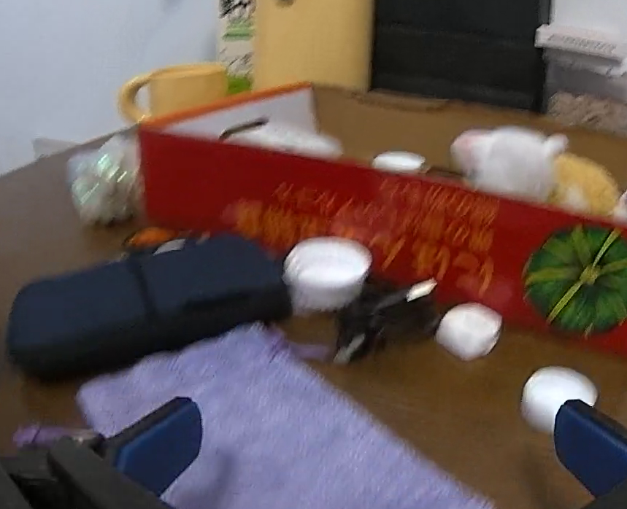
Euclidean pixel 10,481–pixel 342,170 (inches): 9.0
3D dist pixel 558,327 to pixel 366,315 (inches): 3.8
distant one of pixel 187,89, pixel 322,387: pixel 187,89
